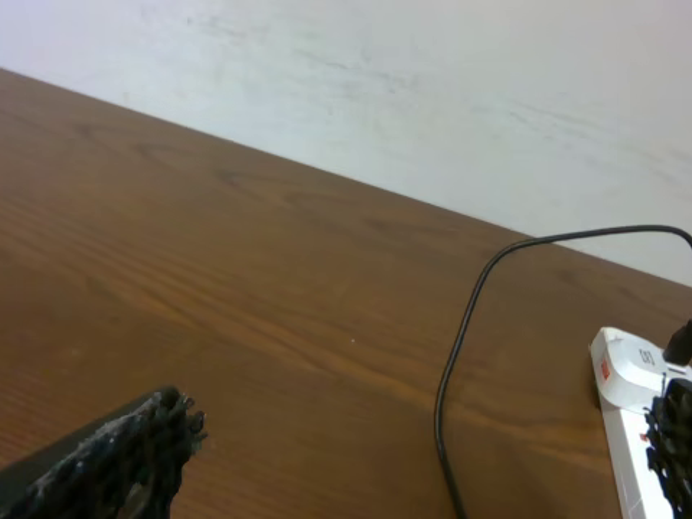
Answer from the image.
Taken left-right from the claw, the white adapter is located six inches to the right.
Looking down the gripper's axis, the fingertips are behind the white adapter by seven inches.
